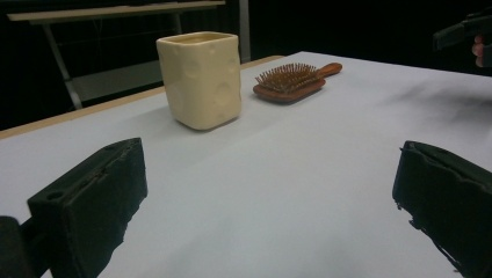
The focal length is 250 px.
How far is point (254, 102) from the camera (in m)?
0.414
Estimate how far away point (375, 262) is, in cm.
16.6
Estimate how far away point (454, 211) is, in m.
0.068
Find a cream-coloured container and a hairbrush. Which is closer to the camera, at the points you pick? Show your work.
Cream-coloured container: pixel (199, 55), depth ≈ 27.9 cm
Hairbrush: pixel (294, 80), depth ≈ 42.2 cm
Comparison: 27.9 < 42.2
Answer: cream-coloured container
